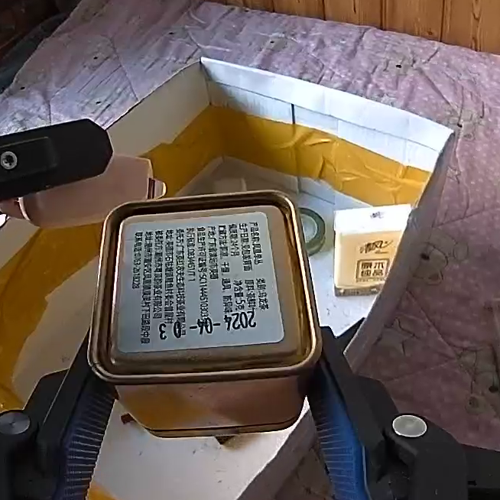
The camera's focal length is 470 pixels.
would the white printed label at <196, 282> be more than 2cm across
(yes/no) yes
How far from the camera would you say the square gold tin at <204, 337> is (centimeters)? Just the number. 9.1
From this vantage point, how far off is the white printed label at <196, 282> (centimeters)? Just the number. 9.9
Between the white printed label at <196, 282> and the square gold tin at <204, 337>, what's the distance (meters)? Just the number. 0.013
